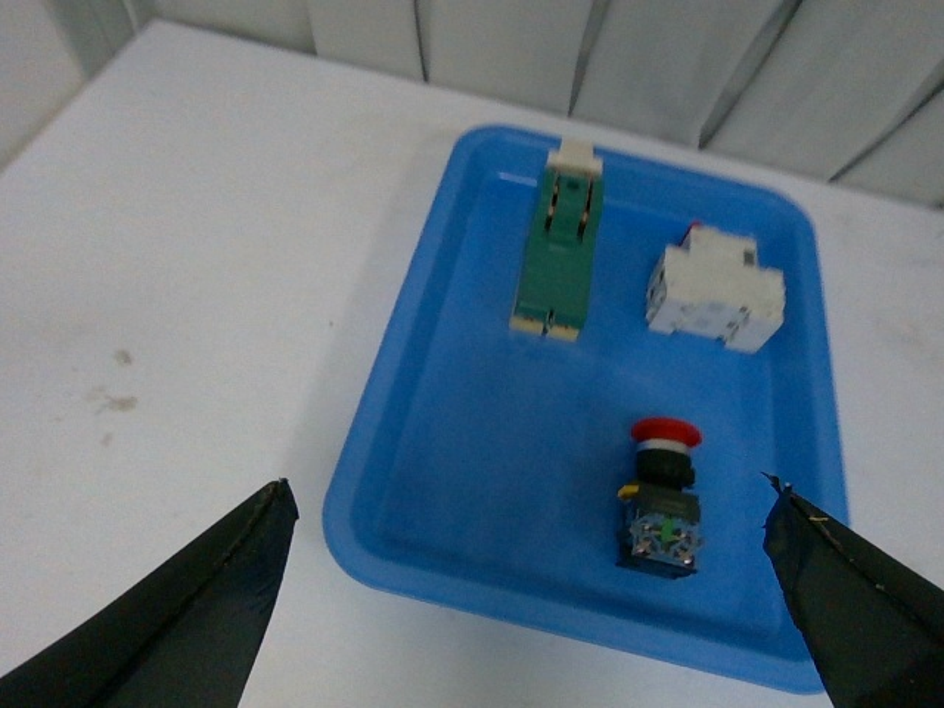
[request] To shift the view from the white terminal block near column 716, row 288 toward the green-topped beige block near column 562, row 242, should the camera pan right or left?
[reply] left
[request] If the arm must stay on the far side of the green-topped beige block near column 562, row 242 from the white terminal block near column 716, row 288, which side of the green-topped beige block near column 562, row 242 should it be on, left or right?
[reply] left
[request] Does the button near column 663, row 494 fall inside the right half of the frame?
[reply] yes
